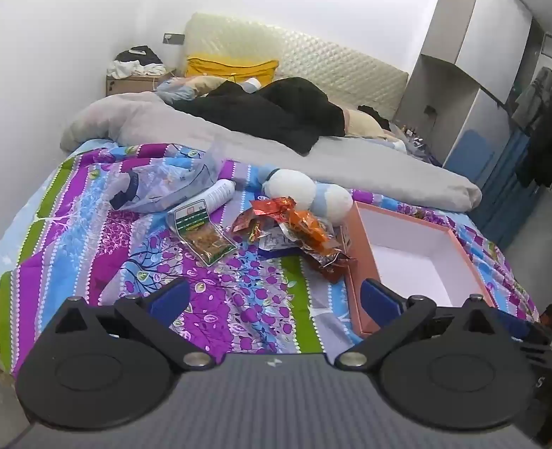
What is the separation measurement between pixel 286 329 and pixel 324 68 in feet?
6.386

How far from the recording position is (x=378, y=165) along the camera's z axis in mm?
1004

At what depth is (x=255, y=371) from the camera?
2.24 inches

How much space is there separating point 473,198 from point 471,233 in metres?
0.354

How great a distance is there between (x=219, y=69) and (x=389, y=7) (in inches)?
58.95

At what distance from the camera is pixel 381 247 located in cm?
70.3

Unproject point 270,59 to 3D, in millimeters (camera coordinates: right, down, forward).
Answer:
(-38, -1222, 1701)

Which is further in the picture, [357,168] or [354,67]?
[354,67]

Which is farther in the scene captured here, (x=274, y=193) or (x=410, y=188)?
(x=410, y=188)

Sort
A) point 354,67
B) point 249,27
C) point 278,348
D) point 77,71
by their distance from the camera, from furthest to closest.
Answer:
point 354,67 → point 249,27 → point 77,71 → point 278,348

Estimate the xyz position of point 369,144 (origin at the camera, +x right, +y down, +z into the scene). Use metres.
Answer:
(0.440, -0.372, 1.151)

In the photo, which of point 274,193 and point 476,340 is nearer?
point 476,340

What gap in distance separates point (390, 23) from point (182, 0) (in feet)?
5.481

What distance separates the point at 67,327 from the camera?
6.7cm

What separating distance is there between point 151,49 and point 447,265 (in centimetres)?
232.8

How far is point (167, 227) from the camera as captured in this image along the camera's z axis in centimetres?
55.3

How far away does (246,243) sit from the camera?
0.595 meters

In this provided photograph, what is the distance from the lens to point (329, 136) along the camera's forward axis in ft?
3.701

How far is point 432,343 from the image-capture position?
0.061 meters

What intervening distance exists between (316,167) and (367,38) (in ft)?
5.427

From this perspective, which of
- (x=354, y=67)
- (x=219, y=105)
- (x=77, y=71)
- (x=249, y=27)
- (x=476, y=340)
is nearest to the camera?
(x=476, y=340)

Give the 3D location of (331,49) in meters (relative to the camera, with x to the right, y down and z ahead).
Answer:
(0.422, -1.334, 1.682)

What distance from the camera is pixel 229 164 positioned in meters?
0.725
